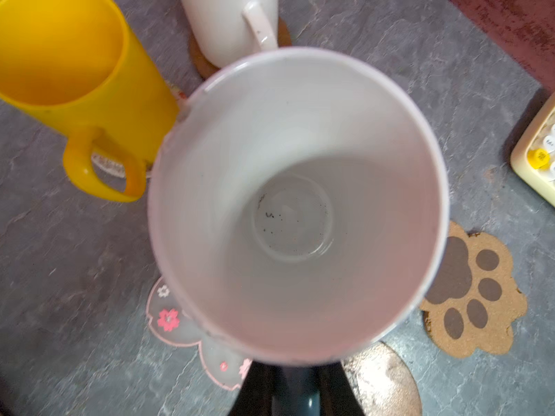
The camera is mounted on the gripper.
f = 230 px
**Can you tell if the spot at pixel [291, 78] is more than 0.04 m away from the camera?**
Yes

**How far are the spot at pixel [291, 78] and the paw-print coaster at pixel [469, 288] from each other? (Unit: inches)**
10.0 in

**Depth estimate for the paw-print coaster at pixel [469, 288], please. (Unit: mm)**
213 mm

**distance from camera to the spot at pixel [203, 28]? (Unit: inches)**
8.0 in

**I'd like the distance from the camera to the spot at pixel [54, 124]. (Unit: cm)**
15.0 cm

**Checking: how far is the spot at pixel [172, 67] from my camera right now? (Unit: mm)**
262 mm

